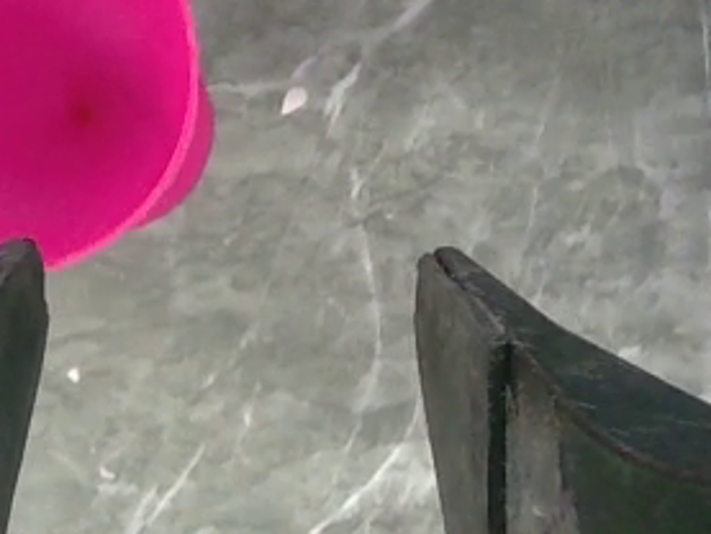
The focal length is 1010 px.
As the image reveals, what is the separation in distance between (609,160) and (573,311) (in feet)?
0.182

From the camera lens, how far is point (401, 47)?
357 mm

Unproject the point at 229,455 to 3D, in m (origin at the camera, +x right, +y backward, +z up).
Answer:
(-0.044, -0.360, -0.065)

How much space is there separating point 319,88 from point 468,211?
6.8cm

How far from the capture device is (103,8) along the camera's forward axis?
23.8 centimetres

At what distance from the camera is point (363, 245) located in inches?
14.18

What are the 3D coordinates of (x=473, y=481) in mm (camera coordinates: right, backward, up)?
(12, -108, -22)

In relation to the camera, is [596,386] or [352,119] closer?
[596,386]

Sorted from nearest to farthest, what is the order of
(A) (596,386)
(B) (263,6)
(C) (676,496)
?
(C) (676,496) < (A) (596,386) < (B) (263,6)

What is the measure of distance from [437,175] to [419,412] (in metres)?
0.083

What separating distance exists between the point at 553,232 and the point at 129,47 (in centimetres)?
17.8

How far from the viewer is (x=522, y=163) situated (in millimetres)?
364

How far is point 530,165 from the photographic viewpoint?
0.364 m

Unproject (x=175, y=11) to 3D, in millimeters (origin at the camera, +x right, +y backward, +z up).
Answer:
(-36, -195, 51)

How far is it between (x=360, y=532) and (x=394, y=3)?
0.612ft

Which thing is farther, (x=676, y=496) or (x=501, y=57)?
(x=501, y=57)

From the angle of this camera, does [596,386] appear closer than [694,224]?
Yes

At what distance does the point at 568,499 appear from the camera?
0.073m

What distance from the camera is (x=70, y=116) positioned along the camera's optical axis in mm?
290

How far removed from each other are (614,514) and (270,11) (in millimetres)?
310

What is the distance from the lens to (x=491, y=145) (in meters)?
0.363

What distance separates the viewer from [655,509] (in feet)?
0.187

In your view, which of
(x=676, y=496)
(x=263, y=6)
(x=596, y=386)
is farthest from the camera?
(x=263, y=6)
